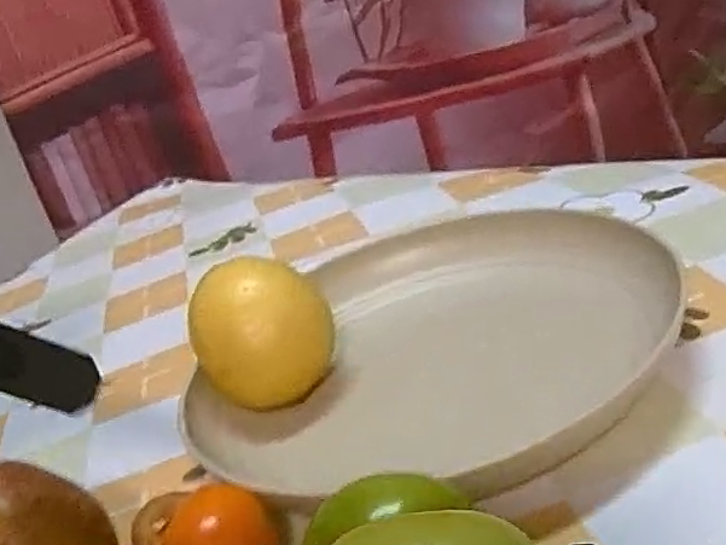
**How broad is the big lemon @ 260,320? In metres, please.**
0.057 m.

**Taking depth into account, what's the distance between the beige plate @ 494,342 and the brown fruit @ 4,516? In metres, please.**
0.194 m.

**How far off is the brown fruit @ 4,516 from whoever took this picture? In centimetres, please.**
24.7 cm.

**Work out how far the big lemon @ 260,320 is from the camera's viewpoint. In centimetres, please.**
33.4 cm.

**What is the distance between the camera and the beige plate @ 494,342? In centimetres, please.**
35.4 cm.

